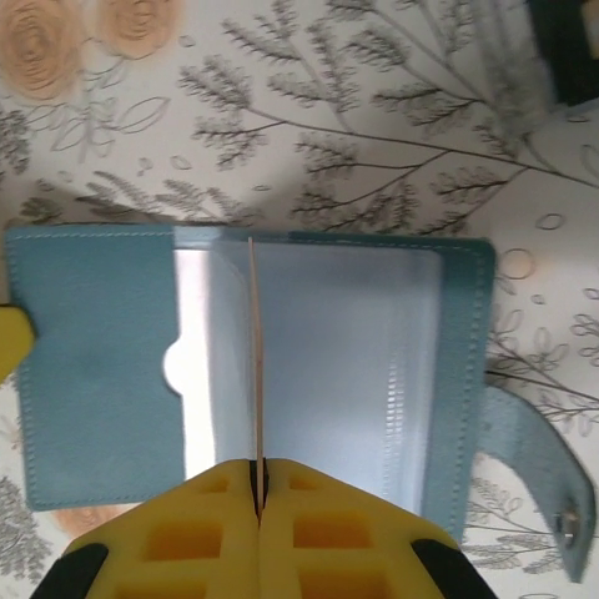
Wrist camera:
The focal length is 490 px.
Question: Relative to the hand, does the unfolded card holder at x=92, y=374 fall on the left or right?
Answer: left

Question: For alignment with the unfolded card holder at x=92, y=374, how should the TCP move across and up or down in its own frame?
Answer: 0.058 m left, then 0.027 m down

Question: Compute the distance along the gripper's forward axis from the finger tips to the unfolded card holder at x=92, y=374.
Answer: 0.078 m

